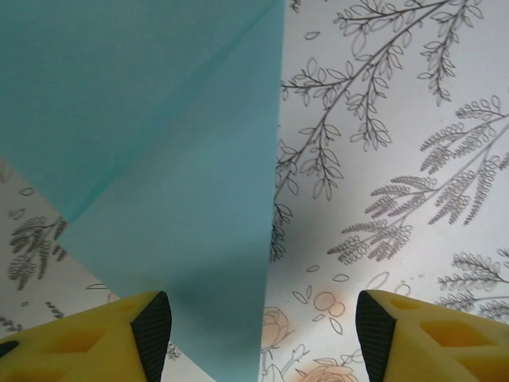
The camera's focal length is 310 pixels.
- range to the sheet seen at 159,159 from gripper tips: 2.7 in
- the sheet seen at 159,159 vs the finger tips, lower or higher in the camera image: higher
